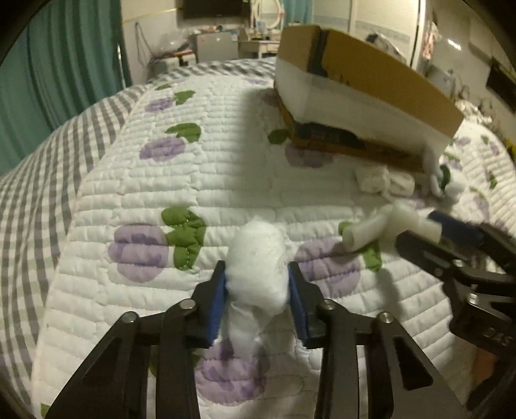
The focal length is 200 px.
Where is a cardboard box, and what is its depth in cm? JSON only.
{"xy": [348, 96], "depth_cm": 12.1}
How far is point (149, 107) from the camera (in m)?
0.212
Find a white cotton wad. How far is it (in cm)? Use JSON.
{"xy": [257, 272], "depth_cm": 9.4}
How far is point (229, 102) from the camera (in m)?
0.214
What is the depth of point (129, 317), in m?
0.062
